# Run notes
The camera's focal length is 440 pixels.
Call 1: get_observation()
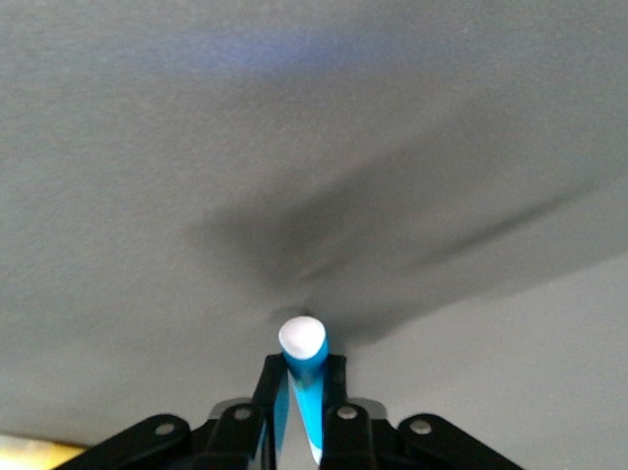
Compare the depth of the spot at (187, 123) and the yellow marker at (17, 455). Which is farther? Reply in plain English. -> the yellow marker at (17, 455)
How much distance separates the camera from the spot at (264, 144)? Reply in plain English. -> I'd estimate 104 mm.
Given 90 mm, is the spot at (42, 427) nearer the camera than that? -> no
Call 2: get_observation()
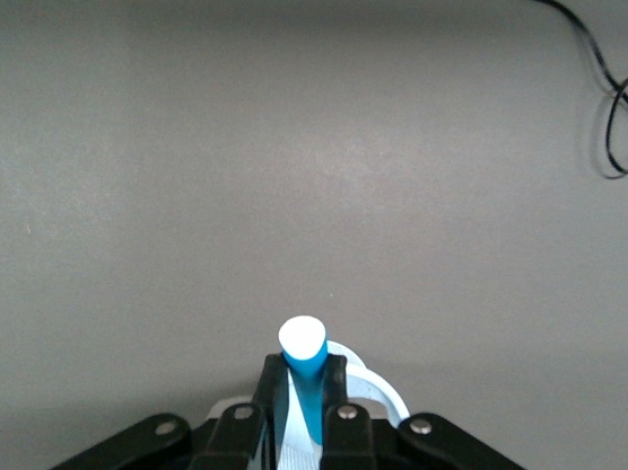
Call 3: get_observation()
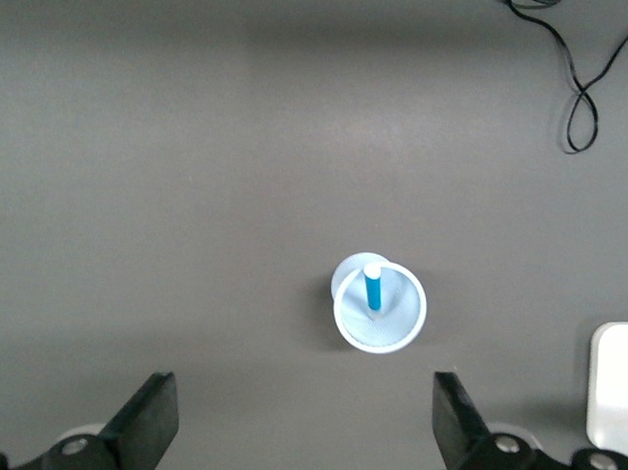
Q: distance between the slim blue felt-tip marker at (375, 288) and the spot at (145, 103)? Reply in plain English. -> I'd say 321 mm.
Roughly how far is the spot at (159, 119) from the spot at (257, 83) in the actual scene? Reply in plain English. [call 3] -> 116 mm or so.
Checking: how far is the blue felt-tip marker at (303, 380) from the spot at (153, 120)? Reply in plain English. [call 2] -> Looks like 243 mm.
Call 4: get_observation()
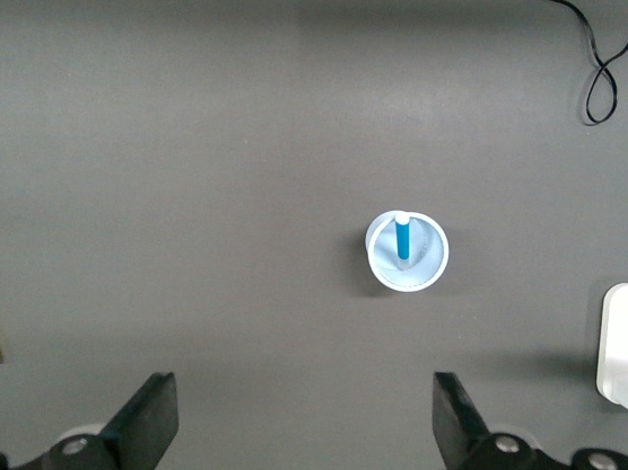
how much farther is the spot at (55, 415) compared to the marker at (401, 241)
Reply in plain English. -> Around 96 mm, I think.
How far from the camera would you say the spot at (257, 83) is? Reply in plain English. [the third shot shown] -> Its depth is about 492 mm.
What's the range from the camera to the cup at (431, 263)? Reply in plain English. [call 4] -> Close to 530 mm.
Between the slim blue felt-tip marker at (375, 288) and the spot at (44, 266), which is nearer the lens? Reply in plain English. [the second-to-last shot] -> Closer: the slim blue felt-tip marker at (375, 288)
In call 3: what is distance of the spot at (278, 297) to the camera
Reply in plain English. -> Its depth is about 512 mm.
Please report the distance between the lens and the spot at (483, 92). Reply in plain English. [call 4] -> Maybe 564 mm.
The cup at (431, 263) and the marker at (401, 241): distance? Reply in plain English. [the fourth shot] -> My estimate is 49 mm.
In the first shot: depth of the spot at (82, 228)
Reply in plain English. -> Looks like 118 mm.
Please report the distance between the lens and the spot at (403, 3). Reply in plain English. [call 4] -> The spot at (403, 3) sits about 554 mm away.
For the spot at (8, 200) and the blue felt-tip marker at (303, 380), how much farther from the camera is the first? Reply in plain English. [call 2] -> Estimated 148 mm.
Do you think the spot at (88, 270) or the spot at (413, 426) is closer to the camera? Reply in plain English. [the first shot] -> That's the spot at (413, 426).
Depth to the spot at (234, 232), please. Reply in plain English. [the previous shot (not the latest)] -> 503 mm from the camera.
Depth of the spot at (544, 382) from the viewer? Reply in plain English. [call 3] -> I'd say 545 mm.
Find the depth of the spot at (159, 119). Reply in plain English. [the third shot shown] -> Maybe 488 mm.
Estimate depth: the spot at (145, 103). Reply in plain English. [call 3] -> 486 mm.
